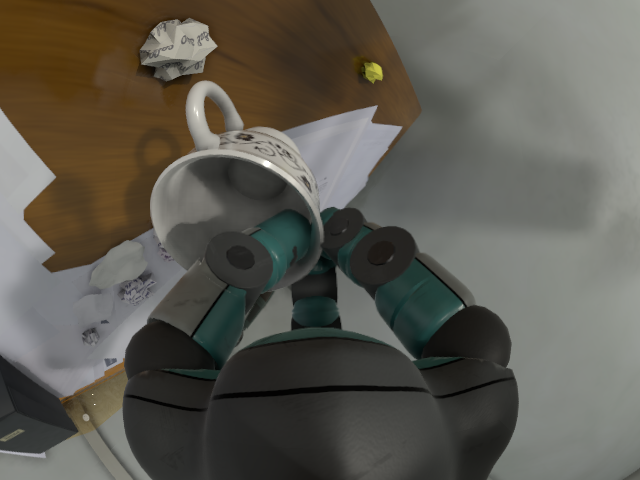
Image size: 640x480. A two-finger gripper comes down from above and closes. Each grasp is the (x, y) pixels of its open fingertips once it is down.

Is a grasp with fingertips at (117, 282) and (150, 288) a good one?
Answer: Yes

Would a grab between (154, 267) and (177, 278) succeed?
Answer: No

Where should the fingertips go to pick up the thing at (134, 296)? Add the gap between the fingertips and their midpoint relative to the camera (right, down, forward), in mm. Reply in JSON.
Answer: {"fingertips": [[109, 299], [161, 269]], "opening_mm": 65, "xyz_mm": [-185, 44, 219]}

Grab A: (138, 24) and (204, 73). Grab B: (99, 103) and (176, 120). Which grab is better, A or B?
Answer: A

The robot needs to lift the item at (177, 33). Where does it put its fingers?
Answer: [[143, 93], [213, 5]]

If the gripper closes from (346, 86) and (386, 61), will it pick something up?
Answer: Yes

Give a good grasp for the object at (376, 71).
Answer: [[357, 84], [377, 54]]

